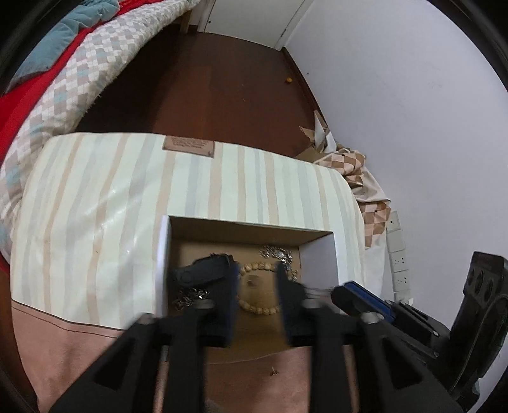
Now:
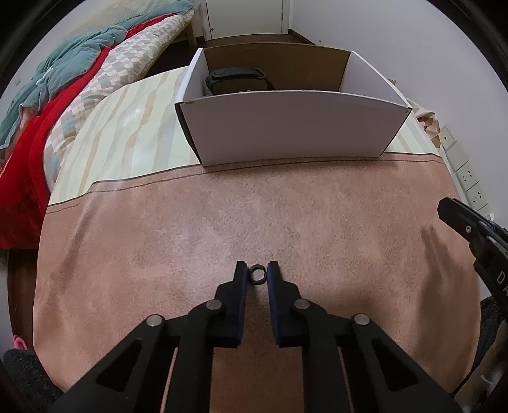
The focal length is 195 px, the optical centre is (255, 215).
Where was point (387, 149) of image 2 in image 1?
hidden
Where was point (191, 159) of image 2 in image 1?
hidden
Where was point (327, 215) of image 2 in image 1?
[252, 376]
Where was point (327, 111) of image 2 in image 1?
[272, 349]
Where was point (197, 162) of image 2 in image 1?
hidden
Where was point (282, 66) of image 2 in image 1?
[254, 236]
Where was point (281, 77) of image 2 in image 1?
[248, 240]
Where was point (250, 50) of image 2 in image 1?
[225, 226]
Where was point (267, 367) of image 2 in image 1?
out of view
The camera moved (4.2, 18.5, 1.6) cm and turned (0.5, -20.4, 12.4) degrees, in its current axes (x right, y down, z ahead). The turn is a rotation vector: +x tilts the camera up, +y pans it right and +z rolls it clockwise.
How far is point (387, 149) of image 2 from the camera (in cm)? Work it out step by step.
Same point in image 1: hidden, so can't triangulate
Depth ≈ 17.0 cm
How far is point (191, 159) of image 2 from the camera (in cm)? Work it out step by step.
Same point in image 1: hidden, so can't triangulate
Depth ≈ 16.6 cm
